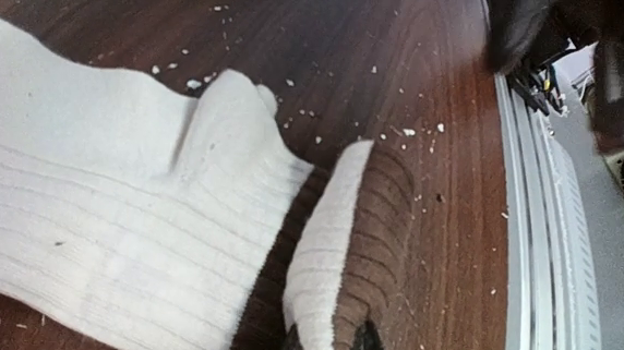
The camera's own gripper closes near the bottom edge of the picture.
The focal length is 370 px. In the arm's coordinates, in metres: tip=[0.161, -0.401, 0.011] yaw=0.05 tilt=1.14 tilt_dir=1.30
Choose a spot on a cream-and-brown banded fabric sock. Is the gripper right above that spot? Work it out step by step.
Cream-and-brown banded fabric sock: at (346, 265)
Going straight down, the gripper lands at: (332, 337)
Offset right in the image ~ -0.008 m (measured in the arm's xy plane; from this camera angle, the point appears right of the landing spot)
Offset up in the image ~ 0.015 m
Image right, in the arm's axes = (cos(yaw), sin(yaw)) = (cos(0.05), sin(0.05)) = (0.999, 0.050)
Image up, in the arm's axes = (-sin(yaw), cos(yaw)) = (-0.050, 0.999)
Move = offset right * image right + offset up * image up = -0.008 * (0.999, 0.050) + 0.015 * (-0.050, 0.999) = (-0.009, 0.015) m
Goal = tip + move = (0.161, -0.401) + (-0.009, 0.015) = (0.152, -0.386) m
Distance to move = sqrt((-0.009)**2 + 0.015**2) = 0.017 m
Lined up (within 0.02 m)? 0.017 < 0.02, so yes
